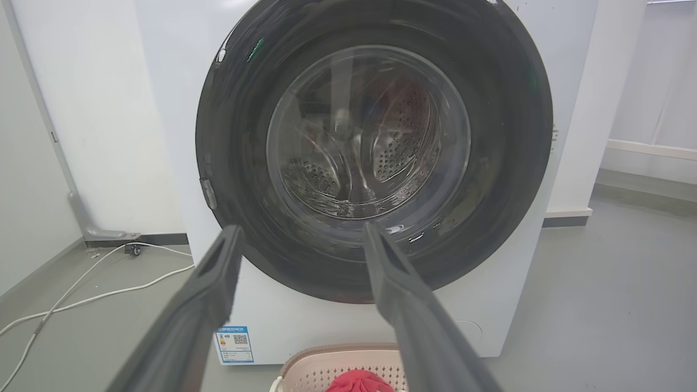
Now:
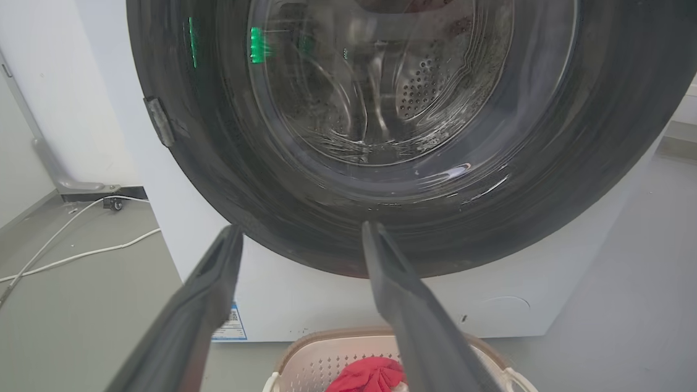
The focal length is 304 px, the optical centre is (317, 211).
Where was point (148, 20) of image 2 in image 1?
[207, 134]
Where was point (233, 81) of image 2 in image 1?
[256, 166]
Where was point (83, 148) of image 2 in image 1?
[111, 201]
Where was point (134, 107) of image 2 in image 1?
[188, 182]
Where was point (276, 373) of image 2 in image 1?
[280, 377]
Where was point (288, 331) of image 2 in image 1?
[288, 353]
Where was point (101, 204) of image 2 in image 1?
[122, 249]
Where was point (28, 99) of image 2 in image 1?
[69, 160]
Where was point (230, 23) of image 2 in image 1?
[255, 133]
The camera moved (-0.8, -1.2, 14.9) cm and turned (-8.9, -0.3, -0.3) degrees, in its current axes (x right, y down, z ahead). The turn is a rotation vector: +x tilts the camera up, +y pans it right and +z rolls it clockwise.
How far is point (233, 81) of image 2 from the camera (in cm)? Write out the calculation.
Same point in image 1: (256, 166)
Lens distortion: small
With the camera's turn undone = (256, 166) rotated by (8.9, 0.3, 0.3) degrees = (256, 116)
Parallax in y = 116 - 81 = 35 px
Pixels from centre = 116 - 211 = -95 px
Depth = (focal length * move down - pixels from centre * move ahead) / parallax = (304 * (-1.2) - (-95) * 14.9) / 35 = (-364.8 - (-1415.5)) / 35 = 1050.7 / 35 = 30.0 cm
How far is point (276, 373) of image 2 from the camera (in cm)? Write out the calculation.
Same point in image 1: (280, 377)
Lens distortion: small
With the camera's turn undone = (280, 377) rotated by (8.9, 0.3, 0.3) degrees = (283, 320)
Parallax in y = 320 - 373 = -53 px
Pixels from centre = 320 - 211 = 109 px
Depth = (focal length * move down - pixels from centre * move ahead) / parallax = (304 * (-1.2) - 109 * 14.9) / (-53) = (-364.8 - 1624.1) / (-53) = -1988.9 / (-53) = 37.5 cm
